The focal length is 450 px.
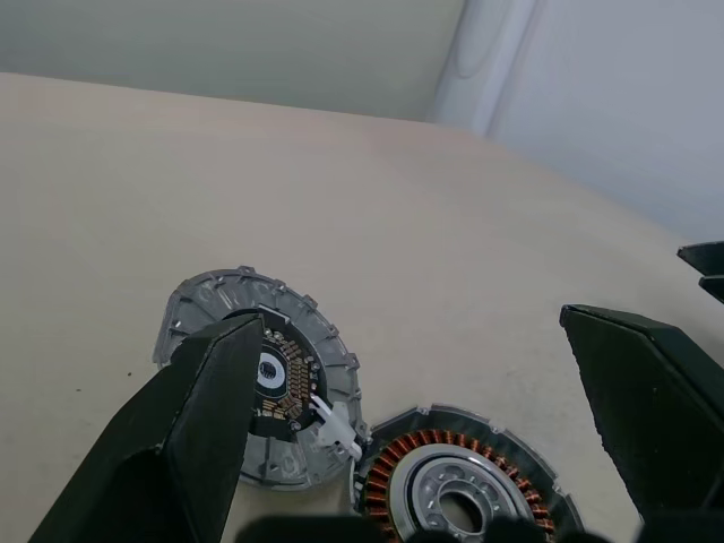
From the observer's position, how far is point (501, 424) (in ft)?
0.771

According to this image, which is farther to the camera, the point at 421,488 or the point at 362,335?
the point at 362,335

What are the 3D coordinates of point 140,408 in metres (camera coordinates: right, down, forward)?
(-0.032, 0.020, 0.064)

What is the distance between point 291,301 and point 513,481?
11.6 cm

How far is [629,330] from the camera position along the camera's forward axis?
0.079 meters

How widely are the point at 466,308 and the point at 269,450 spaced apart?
0.206 metres

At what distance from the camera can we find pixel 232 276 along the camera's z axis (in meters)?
0.168

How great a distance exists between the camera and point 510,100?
995 mm

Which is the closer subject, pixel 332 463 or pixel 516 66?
pixel 332 463

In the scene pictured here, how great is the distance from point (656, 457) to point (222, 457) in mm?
71

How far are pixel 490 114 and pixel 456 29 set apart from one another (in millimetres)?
216

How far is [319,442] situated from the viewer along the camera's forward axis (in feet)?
0.505

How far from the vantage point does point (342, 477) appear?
17.3 cm

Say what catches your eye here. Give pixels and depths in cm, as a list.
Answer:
- rotor [205,296]: 15.4 cm
- housing [464,488]: 17.1 cm

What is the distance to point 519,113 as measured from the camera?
983 mm

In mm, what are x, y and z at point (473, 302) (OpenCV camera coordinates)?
(80, 22, 326)

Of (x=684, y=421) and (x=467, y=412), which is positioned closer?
(x=684, y=421)

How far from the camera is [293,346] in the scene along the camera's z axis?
175mm
